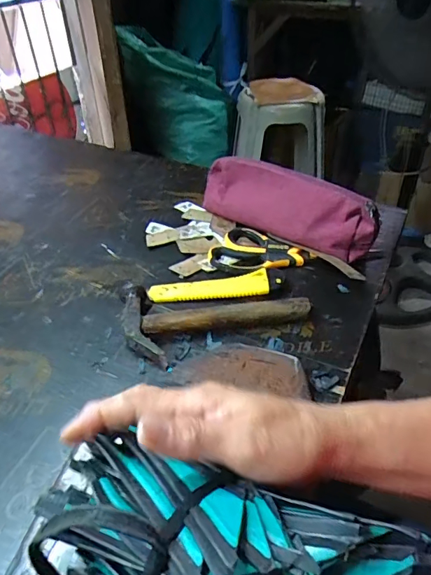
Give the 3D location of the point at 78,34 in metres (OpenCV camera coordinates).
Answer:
(-0.616, -1.133, 2.070)

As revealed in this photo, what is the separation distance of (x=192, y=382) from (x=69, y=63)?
2.163 meters

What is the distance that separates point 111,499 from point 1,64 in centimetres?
207.0

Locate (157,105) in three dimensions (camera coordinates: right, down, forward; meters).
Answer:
(-0.234, -0.735, 1.871)

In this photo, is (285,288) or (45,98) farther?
(45,98)

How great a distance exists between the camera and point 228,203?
600 mm

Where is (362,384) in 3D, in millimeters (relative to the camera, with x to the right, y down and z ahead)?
(257, 170, 810)

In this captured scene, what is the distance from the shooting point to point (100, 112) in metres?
2.228

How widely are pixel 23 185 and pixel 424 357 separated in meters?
1.215

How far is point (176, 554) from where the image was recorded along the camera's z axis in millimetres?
206

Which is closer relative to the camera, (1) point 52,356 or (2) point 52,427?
(2) point 52,427

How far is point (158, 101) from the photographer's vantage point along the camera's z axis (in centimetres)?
186.0

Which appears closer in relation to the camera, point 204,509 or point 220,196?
point 204,509

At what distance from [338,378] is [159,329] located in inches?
6.76

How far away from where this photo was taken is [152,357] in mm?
432

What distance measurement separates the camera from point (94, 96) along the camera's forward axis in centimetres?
220.4

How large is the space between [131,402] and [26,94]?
2082mm

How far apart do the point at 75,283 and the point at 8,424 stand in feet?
0.603

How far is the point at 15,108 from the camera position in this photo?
1.952 metres

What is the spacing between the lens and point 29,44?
6.408ft

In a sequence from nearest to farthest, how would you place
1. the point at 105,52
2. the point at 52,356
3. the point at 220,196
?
the point at 52,356
the point at 220,196
the point at 105,52

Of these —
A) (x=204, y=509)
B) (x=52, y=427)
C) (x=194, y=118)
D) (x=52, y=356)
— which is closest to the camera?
(x=204, y=509)

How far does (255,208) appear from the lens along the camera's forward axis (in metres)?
0.570
